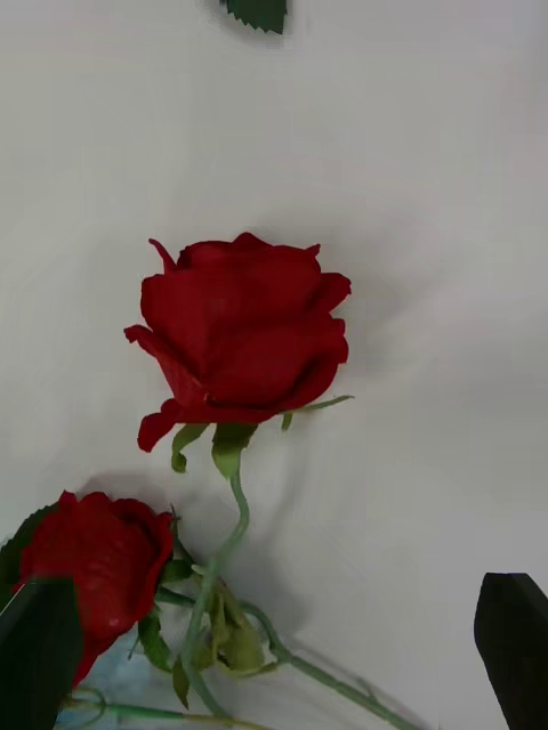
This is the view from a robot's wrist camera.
Prompt: Depth estimate for the red flowers at (239, 335), please. Give it in cm.
Response: Roughly 14.1 cm

Prompt: Work out how far the spot at (303, 457) is from the camera's viewpoint. Give it in cm.
Response: Roughly 21.8 cm

Prompt: More than 10 cm between the camera and the table at (434, 229)?
Response: Yes

Prompt: Compute the depth of the spot at (319, 187) in camera coordinates. Give it in cm.
Response: Roughly 17.8 cm

Prompt: How much is the distance from the spot at (327, 650) to the red flowers at (239, 335)? Give it in cm.
Response: Roughly 21.0 cm

Prompt: From where the camera sits, does the spot at (333, 680) lie nearer than the spot at (186, 278)?
Response: No

